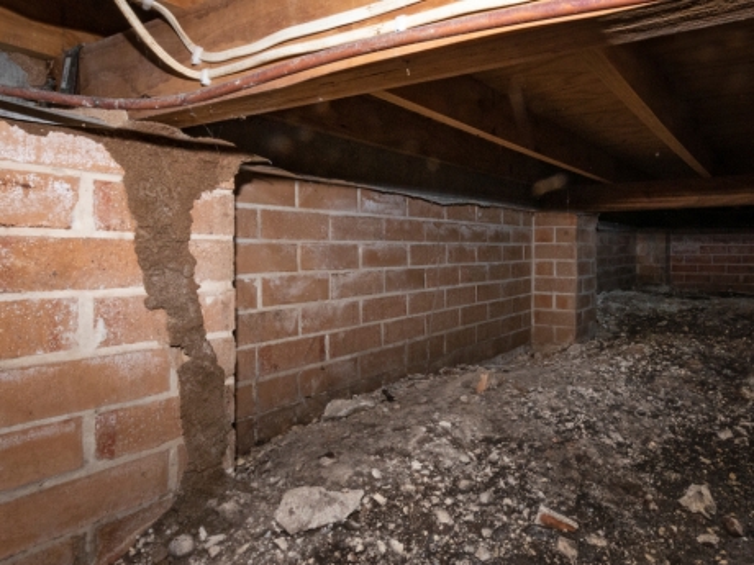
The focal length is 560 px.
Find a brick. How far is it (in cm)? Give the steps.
Location: (136, 428)
Edges: (97, 441), (179, 415)
Size in pixels = √((179 - 97)² + (441 - 415)²) = 86 px
Real size ≈ 13.5 cm
Distance from the camera = focal length · real size / size in pixels = 560 · 13.5 / 86 = 87.9 cm
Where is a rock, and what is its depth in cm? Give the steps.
Location: (315, 508)
Edges: (276, 515), (363, 497)
Size in pixels = √((363 - 276)² + (515 - 497)²) = 89 px
Real size ≈ 14.9 cm
Distance from the camera = focal length · real size / size in pixels = 560 · 14.9 / 89 = 93.8 cm
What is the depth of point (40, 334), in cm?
79.4
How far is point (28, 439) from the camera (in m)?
0.789
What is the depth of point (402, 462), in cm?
108.1
